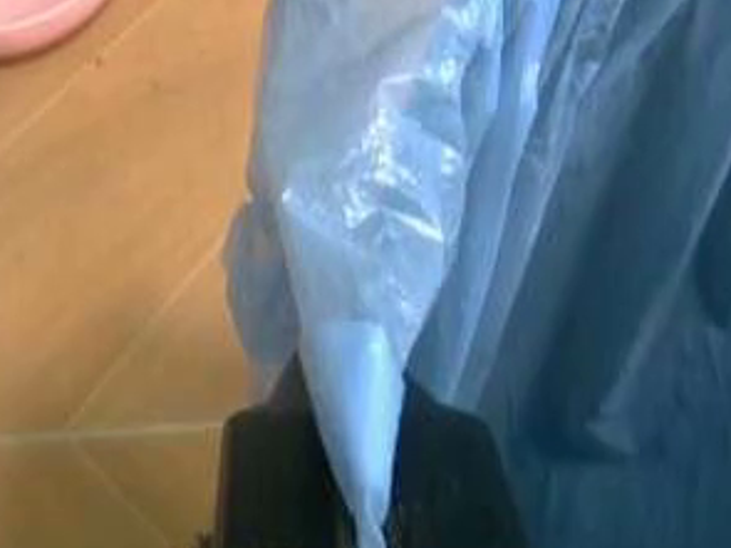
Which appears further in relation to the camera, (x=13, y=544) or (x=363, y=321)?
(x=13, y=544)

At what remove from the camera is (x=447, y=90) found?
0.11 m

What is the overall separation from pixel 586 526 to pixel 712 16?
0.13 m

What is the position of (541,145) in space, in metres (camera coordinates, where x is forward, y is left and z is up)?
(0.180, -0.037, 0.020)

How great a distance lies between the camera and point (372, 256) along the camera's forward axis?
0.325 feet

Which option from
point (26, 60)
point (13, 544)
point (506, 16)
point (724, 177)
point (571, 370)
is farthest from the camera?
point (26, 60)

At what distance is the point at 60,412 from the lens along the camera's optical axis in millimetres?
431

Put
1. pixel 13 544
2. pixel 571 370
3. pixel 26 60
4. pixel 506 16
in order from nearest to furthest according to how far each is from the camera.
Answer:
pixel 506 16 < pixel 571 370 < pixel 13 544 < pixel 26 60

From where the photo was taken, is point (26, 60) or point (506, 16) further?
point (26, 60)

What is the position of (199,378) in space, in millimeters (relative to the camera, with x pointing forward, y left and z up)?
(462, 97, -46)

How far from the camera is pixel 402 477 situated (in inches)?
4.12

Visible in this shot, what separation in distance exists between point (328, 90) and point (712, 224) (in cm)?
13.5

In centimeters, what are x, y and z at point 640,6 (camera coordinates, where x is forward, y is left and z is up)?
(17.8, -5.6, 4.0)

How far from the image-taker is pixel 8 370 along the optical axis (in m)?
0.44

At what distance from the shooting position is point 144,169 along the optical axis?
0.52 meters

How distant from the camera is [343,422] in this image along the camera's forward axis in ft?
0.31

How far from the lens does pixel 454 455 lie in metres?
0.11

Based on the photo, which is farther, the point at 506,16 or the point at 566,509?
the point at 566,509

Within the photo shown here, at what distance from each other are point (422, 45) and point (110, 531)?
1.159 feet

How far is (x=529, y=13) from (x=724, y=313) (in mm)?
113

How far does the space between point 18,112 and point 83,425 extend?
18.3 cm

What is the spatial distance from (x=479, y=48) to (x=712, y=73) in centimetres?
9.1

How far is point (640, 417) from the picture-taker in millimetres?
242
